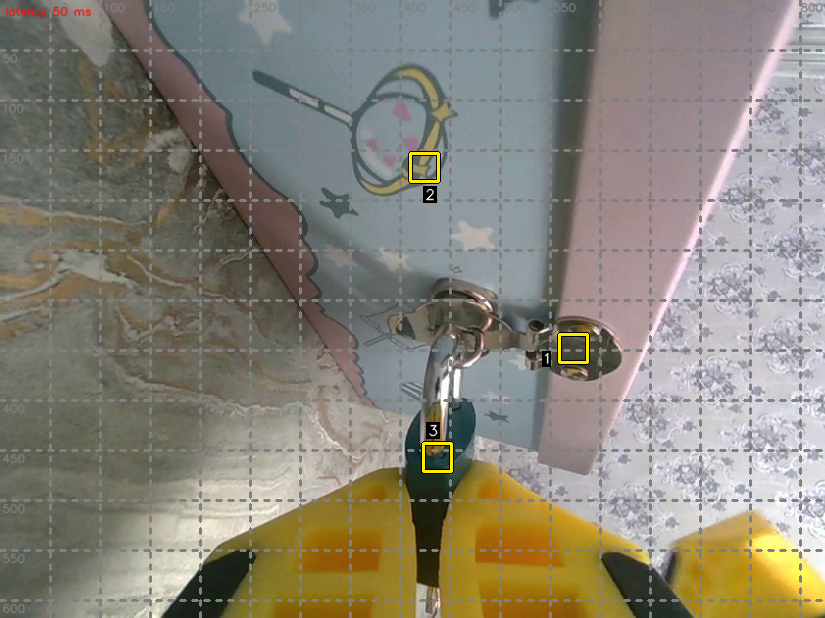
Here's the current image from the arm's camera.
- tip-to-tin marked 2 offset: Right: 0.0 inches / up: 2.3 inches / forward: 0.0 inches
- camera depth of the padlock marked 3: 3.2 inches
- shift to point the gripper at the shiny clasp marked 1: Right: 1.1 inches / up: 1.0 inches
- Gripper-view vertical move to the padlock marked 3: Up
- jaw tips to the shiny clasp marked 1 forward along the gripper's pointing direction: 0.4 inches
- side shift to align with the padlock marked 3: Right: 0.1 inches
